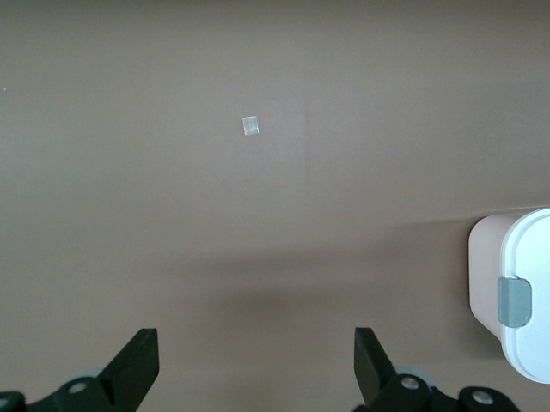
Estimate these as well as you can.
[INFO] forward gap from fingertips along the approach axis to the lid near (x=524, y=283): 260 mm.
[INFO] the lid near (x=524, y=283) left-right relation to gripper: Right.
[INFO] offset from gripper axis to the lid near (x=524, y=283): 330 mm right and 57 mm down.
